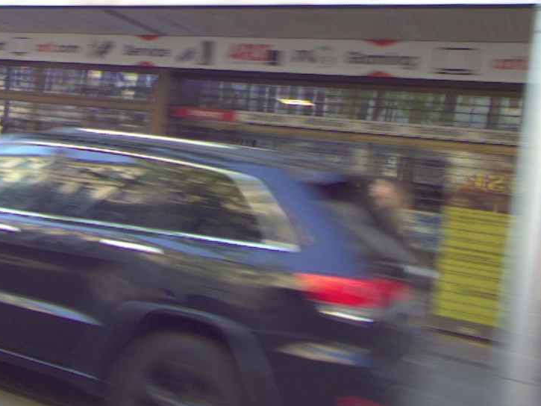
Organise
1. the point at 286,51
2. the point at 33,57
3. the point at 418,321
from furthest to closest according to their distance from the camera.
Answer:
1. the point at 33,57
2. the point at 286,51
3. the point at 418,321

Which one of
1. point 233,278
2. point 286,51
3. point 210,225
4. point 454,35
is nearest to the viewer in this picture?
point 233,278

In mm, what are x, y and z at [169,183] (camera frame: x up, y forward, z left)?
(103, 4014, 560)

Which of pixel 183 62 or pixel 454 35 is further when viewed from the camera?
pixel 183 62

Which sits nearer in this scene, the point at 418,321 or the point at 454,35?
the point at 418,321

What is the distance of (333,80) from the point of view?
932 cm

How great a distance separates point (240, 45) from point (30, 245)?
19.8 ft

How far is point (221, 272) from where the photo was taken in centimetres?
376

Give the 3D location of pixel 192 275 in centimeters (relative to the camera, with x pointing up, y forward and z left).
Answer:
(-36, 382, 41)

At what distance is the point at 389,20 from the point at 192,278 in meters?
4.91

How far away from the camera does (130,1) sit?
8.23m

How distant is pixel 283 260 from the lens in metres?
3.76

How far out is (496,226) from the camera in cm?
912

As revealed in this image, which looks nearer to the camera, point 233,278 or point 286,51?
point 233,278

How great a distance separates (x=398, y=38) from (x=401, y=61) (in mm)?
256

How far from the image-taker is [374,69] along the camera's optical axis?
9.03 m

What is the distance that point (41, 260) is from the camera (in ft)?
13.5

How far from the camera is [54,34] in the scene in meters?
10.7

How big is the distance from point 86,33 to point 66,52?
44cm

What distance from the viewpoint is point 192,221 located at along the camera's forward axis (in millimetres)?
4136

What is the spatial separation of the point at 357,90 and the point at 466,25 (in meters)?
1.90

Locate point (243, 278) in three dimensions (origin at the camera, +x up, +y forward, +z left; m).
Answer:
(-0.36, 3.75, 0.15)

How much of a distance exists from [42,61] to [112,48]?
1.30 m
